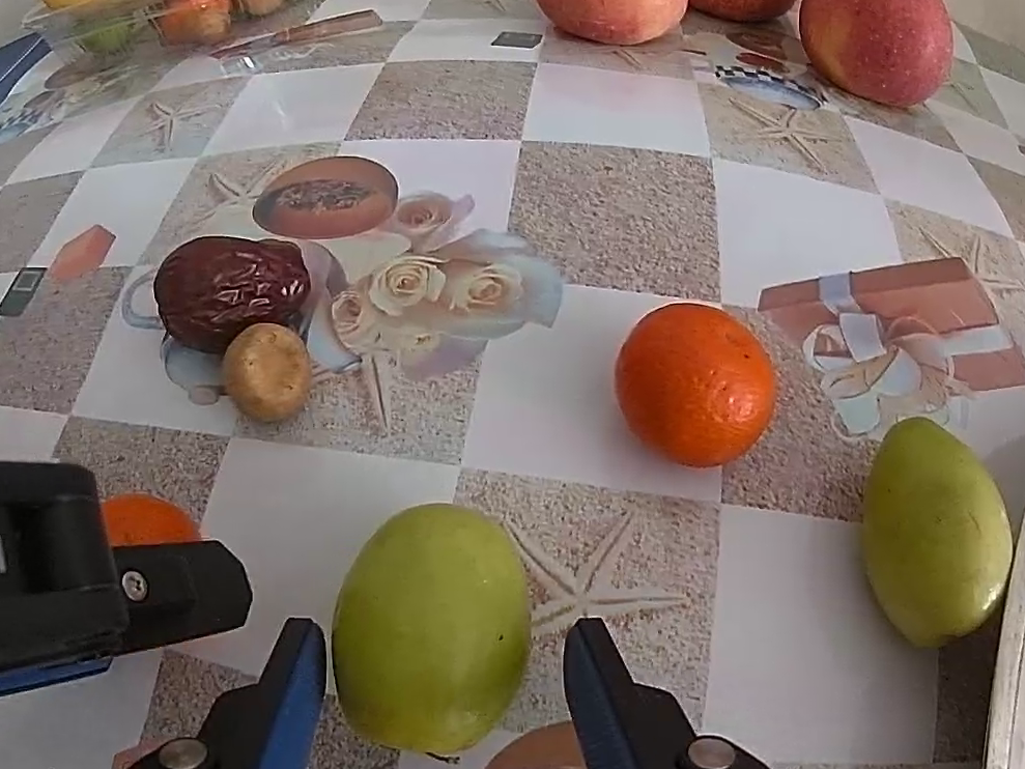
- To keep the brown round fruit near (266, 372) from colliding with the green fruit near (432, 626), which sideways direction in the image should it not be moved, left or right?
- Right.
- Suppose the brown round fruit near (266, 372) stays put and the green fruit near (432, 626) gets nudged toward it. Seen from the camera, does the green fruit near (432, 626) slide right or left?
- Left.
